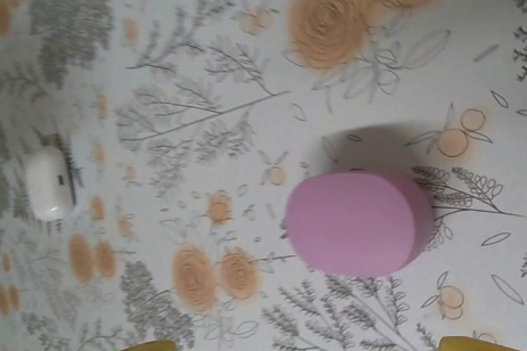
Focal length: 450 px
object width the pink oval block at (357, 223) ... 4.0 cm
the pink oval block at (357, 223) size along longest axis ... 5.9 cm
